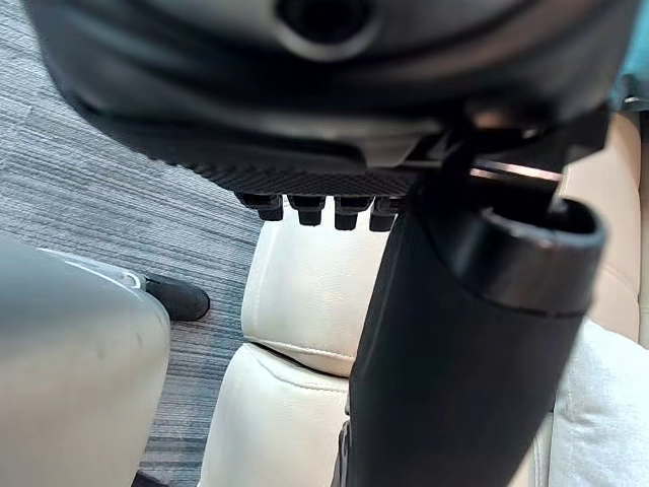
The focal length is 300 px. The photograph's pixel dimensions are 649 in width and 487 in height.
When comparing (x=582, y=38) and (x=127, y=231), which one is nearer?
(x=582, y=38)

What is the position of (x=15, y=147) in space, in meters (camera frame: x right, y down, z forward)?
(-0.496, -0.176, 0.454)

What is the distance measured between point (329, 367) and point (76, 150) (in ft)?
1.807

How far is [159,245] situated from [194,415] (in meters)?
0.320

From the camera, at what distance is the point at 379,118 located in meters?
0.047

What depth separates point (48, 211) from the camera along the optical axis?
1.552ft

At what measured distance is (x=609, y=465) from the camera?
0.284 meters

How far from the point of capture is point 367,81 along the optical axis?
0.043 metres

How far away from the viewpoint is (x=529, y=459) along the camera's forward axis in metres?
0.306

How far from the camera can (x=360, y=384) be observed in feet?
0.233

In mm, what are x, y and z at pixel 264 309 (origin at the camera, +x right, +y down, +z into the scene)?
(-62, 42, 256)

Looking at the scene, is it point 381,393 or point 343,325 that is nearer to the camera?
point 381,393

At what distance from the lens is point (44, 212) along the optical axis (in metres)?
0.470

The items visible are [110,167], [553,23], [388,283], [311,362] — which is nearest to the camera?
[553,23]

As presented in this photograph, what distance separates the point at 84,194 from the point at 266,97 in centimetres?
61.3

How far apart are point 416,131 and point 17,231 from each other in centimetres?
64.7

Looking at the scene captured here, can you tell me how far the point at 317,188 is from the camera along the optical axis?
77 millimetres

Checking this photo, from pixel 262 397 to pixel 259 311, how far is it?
7.0 cm

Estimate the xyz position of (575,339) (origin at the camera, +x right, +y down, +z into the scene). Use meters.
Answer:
(0.042, 0.014, 0.052)

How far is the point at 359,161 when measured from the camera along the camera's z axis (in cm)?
5.4

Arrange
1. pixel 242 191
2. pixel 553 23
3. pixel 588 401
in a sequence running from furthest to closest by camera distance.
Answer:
pixel 588 401, pixel 242 191, pixel 553 23

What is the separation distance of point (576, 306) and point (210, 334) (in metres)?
0.616

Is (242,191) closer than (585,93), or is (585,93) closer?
(585,93)
